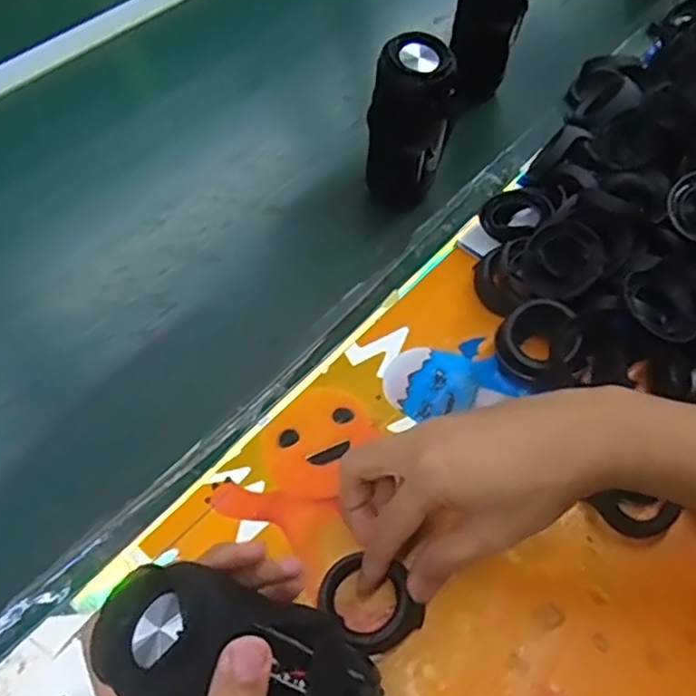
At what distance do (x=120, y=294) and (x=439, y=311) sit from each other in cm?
28.1

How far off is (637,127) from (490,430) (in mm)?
392

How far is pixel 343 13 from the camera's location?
985mm

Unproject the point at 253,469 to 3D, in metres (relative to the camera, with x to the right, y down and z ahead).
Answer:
(-0.068, 0.088, 0.483)

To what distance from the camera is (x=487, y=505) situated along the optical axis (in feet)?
1.212

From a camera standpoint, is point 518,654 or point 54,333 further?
point 54,333

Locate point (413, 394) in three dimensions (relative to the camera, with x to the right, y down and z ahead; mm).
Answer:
(51, 36, 521)

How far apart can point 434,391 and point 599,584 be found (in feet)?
0.573

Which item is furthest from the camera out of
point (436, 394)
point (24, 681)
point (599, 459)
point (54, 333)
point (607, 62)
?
point (607, 62)

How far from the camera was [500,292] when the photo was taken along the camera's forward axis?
549mm

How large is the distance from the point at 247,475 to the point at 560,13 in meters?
0.793

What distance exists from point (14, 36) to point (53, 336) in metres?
0.594

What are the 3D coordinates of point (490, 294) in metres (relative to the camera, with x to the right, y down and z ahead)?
(0.119, -0.045, 0.562)

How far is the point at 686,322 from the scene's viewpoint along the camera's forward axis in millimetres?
501

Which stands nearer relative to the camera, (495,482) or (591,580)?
(495,482)

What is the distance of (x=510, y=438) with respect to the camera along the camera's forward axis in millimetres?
365

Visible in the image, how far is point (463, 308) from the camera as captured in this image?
1.882 ft

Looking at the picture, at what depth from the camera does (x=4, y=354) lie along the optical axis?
0.566 meters

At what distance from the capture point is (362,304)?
0.577 meters

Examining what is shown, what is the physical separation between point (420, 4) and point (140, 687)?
0.917m

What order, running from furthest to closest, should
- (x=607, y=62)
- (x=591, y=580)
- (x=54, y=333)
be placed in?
1. (x=607, y=62)
2. (x=54, y=333)
3. (x=591, y=580)

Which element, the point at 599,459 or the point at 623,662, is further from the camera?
the point at 623,662

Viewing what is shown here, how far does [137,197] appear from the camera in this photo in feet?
2.354
